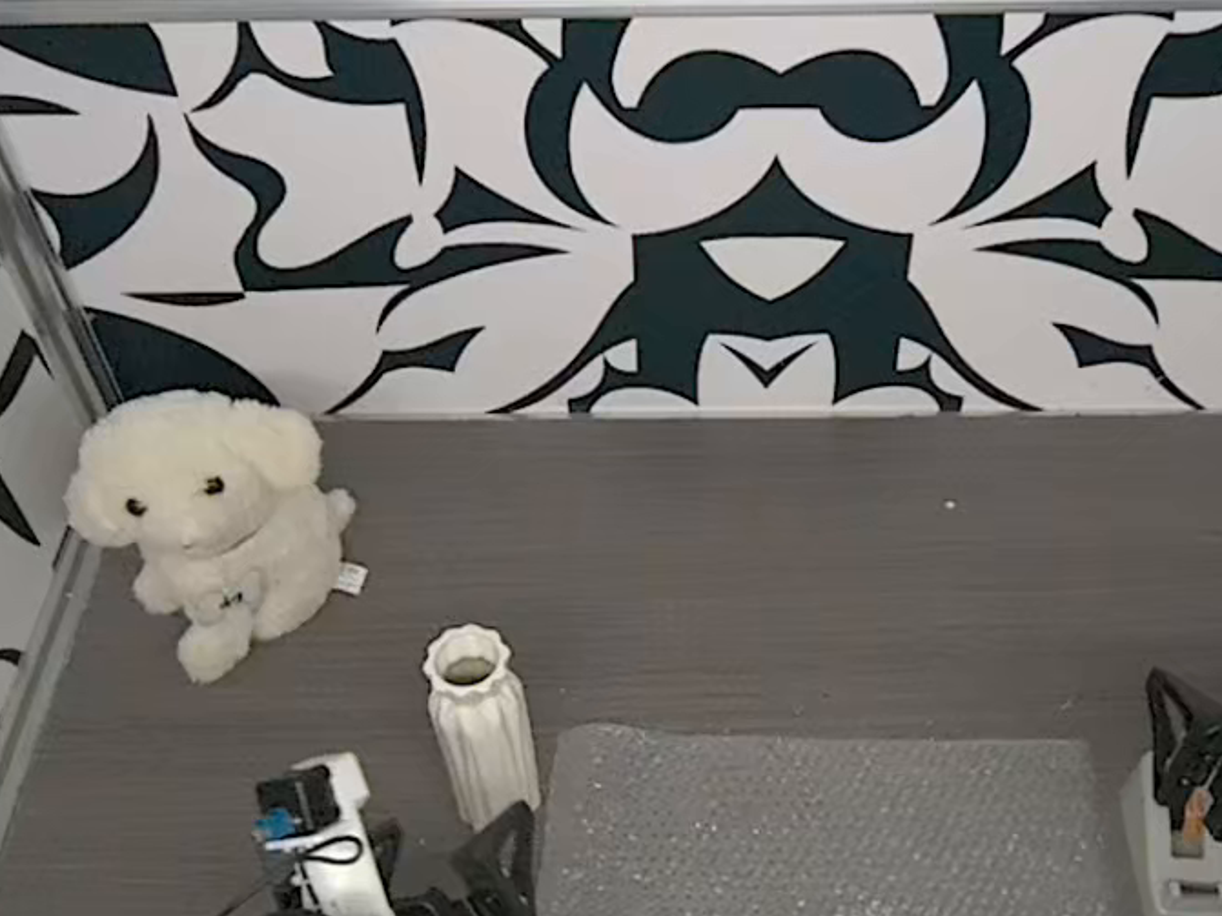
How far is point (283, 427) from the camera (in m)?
0.97
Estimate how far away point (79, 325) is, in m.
1.18
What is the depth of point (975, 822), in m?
0.98
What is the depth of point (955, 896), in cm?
94.1
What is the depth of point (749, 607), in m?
1.10
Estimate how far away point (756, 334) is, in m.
1.21
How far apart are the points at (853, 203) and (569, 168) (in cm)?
22.8
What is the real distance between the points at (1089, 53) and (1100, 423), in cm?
36.7
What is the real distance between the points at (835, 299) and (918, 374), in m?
0.12
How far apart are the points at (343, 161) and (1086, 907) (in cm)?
77.9
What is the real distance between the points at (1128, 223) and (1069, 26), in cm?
19.2
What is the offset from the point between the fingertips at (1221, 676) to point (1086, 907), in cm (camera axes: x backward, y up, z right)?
-12.7, -16.8, -4.4
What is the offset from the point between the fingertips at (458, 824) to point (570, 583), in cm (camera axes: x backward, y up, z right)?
-29.4, 13.7, 3.7
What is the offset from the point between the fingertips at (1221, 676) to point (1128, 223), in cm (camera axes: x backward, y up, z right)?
-31.8, 34.4, 4.2
